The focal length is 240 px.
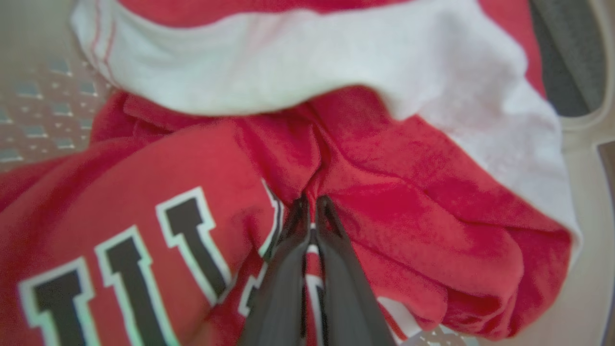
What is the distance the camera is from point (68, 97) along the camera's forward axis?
9.4 cm

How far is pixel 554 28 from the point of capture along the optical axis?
14.0 cm

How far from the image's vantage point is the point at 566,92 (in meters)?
0.16

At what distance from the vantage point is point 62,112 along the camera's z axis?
0.316 feet

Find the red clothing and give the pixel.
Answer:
[394, 191]

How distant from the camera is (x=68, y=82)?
88 mm

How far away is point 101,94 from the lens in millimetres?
108

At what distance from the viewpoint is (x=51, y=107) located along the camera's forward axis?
0.298 feet
